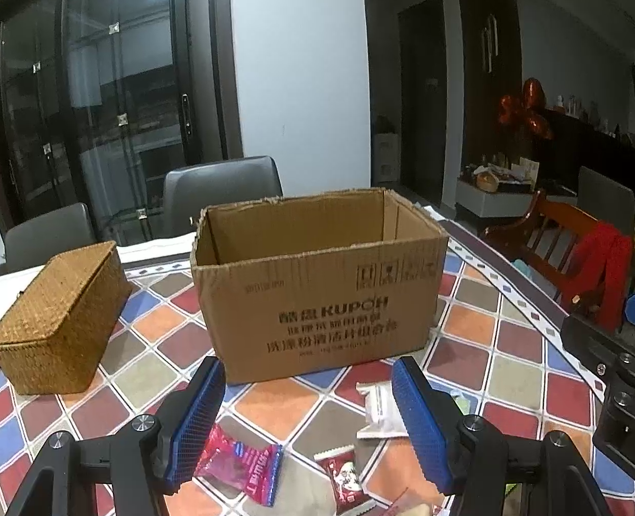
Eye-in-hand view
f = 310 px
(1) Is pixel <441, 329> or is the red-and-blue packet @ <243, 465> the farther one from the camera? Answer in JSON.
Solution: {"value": "pixel <441, 329>"}
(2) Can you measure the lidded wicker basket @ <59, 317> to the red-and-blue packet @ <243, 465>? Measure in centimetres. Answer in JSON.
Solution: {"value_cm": 27.3}
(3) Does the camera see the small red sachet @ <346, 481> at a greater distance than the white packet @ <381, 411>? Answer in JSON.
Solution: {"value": false}
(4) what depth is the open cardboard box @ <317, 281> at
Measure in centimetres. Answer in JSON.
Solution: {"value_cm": 26.2}
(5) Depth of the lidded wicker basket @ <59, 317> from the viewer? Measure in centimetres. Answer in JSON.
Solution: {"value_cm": 27.3}
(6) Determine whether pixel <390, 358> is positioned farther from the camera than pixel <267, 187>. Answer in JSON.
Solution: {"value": false}
